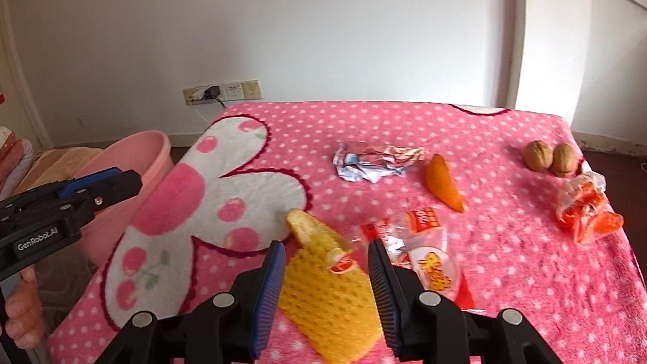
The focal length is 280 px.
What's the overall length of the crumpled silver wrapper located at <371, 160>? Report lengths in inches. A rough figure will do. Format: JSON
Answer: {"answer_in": 3}
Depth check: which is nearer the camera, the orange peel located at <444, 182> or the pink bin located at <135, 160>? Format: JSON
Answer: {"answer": "orange peel"}
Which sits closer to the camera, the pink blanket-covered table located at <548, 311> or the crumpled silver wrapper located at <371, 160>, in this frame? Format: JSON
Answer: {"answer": "pink blanket-covered table"}
